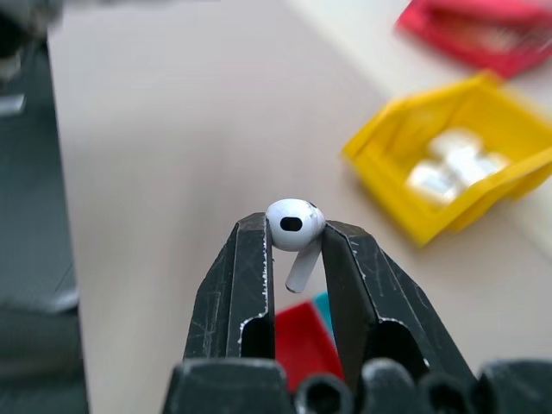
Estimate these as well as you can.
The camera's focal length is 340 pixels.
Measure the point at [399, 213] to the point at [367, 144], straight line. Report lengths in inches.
It comes to 2.9 inches.
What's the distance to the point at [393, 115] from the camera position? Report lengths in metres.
Depth: 0.312 metres.
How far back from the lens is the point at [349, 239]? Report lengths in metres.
The depth is 0.079 metres.
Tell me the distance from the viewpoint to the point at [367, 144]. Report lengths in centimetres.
31.8 centimetres from the camera.
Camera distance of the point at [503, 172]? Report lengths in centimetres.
Maybe 26.4 centimetres.
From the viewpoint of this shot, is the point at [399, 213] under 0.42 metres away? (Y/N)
Y
